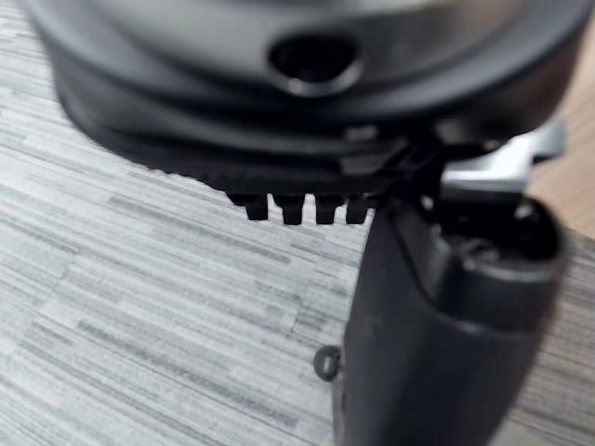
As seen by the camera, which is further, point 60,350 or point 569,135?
point 60,350

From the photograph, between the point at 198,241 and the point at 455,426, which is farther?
the point at 198,241

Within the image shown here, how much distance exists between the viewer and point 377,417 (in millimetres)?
75

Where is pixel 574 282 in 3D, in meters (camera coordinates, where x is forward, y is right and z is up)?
(0.483, 0.456, -0.073)

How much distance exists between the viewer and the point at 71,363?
48.9 cm

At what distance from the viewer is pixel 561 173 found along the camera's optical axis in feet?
1.349

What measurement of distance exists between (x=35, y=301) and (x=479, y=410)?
0.738 metres

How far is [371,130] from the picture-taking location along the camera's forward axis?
0.048 m

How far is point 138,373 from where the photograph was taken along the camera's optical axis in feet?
1.573

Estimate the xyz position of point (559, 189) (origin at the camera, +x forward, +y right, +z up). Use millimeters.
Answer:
(438, 391, 82)

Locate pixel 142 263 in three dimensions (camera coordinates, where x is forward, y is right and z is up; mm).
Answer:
(543, -328, -44)

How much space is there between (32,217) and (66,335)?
28.0 cm

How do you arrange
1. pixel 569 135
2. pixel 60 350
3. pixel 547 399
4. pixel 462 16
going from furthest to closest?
pixel 60 350 > pixel 547 399 > pixel 569 135 > pixel 462 16

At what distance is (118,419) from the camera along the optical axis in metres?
0.458

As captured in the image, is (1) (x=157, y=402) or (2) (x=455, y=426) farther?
(1) (x=157, y=402)

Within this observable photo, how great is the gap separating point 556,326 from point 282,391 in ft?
1.530

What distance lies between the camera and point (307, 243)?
539mm

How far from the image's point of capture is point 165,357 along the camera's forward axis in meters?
0.485

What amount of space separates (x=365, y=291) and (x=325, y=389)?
0.447 meters

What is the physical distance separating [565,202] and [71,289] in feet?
2.926

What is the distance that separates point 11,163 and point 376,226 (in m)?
0.929

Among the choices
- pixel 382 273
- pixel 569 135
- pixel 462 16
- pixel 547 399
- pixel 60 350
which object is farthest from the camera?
pixel 60 350

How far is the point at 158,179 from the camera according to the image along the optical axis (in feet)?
1.984
